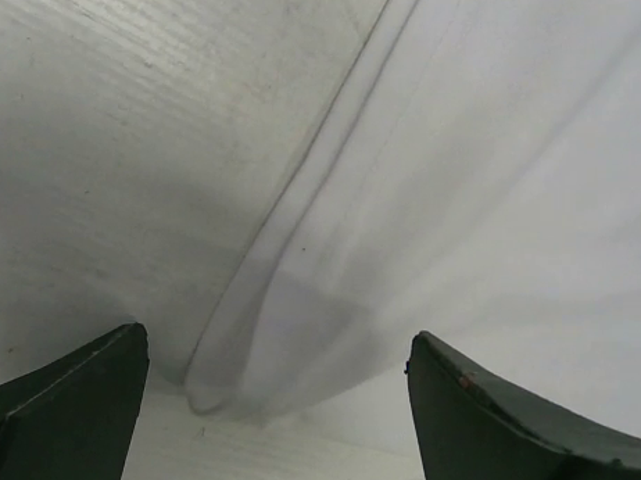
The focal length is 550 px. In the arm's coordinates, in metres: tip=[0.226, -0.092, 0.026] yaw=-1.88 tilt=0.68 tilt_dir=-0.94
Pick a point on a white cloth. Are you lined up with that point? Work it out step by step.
White cloth: pixel (525, 201)
Going straight down, the gripper lands at: (252, 316)
Offset right in the picture ~ 0.102 m
Offset up in the picture ~ 0.026 m
Picture right, in the arm's axes = (cos(yaw), sin(yaw)) = (cos(-1.88), sin(-1.88)) = (-0.304, -0.953)
Picture up, in the arm's axes = (-sin(yaw), cos(yaw)) = (0.953, -0.304)
Move = offset right * picture right + offset up * picture up = 0.102 * (-0.304, -0.953) + 0.026 * (0.953, -0.304) = (-0.006, -0.105) m
Goal = tip + move = (0.226, -0.092) + (-0.006, -0.105) = (0.220, -0.197) m
Distance to move = sqrt((-0.006)**2 + (-0.105)**2) = 0.105 m
Lined up (within 0.02 m)? 0.105 >= 0.02, so no
